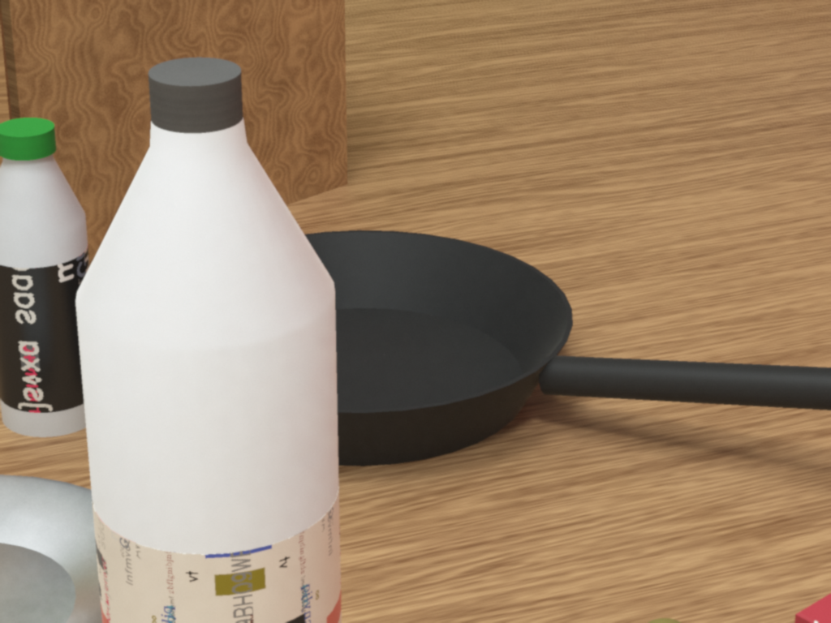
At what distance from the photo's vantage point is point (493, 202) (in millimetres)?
1342

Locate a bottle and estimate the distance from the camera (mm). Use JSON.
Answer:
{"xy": [39, 285], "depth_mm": 994}

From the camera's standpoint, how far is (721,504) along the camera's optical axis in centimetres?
96.9

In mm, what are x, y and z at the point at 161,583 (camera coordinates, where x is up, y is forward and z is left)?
(-93, 649, 87)

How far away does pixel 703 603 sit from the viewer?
2.912 feet

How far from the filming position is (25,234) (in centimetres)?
98.2

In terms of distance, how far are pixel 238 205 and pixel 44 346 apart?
423 mm

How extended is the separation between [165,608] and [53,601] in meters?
0.246

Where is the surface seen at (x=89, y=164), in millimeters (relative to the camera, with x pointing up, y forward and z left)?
(94, 1205, 207)

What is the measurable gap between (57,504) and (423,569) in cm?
18.6

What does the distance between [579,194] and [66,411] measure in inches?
18.45

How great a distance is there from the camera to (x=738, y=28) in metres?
1.724

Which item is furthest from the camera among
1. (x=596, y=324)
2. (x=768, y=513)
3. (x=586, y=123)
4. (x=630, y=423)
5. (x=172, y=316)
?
(x=586, y=123)

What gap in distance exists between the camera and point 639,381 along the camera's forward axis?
989 millimetres

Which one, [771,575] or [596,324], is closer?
[771,575]

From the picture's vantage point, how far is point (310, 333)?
627mm

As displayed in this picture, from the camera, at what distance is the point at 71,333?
3.326 ft
